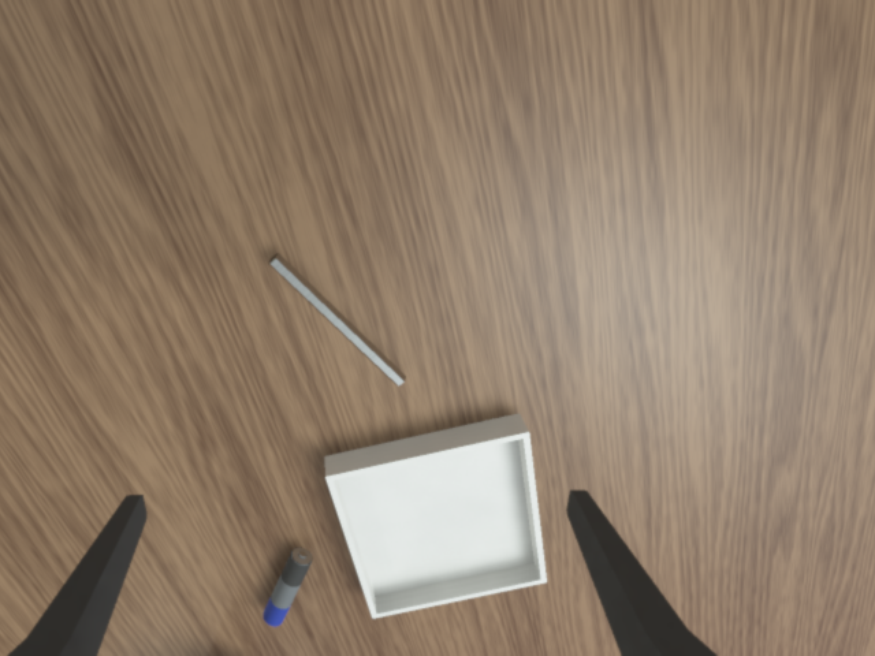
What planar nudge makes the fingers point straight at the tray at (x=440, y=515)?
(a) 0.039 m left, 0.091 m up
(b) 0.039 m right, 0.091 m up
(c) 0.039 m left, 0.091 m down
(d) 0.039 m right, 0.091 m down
d
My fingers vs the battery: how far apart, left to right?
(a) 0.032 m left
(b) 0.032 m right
a
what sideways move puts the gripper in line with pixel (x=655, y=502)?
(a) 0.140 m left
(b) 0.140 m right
b
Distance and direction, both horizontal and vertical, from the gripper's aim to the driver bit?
0.007 m left, 0.012 m up
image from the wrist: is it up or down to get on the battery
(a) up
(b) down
b
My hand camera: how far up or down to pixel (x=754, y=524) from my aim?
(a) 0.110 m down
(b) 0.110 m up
a
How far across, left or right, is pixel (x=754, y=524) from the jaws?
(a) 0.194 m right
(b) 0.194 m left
a
